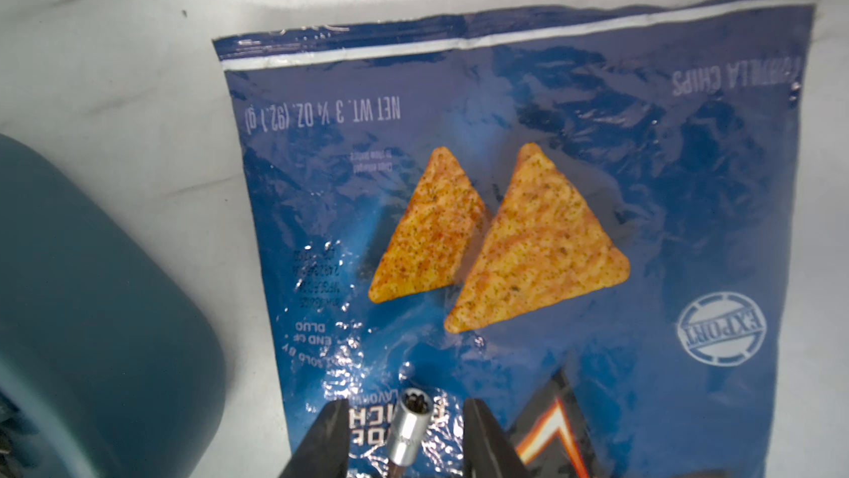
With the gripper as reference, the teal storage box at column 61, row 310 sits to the left.
